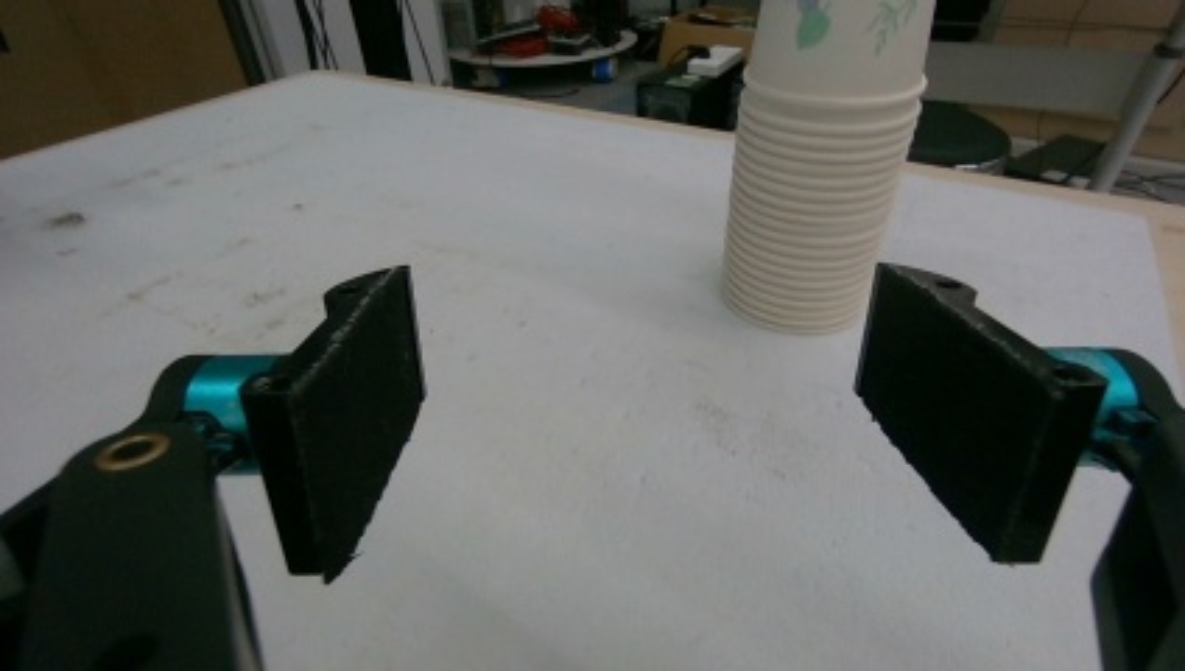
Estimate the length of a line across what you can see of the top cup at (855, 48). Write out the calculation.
Actual span ≈ 6.2 cm
Edge pixels: (753, 48), (926, 48)
Span in pixels = 926 - 753 = 173 px
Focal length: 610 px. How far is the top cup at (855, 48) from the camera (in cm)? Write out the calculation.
Depth = focal length × actual span / span in pixels = 610 × 6.2 / 173 = 21.9 cm
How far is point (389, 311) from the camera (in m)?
0.10
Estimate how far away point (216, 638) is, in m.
0.04
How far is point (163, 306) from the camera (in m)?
0.33
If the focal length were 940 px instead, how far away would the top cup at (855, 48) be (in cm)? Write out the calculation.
Depth = focal length × actual span / span in pixels = 940 × 6.2 / 173 = 33.7 cm
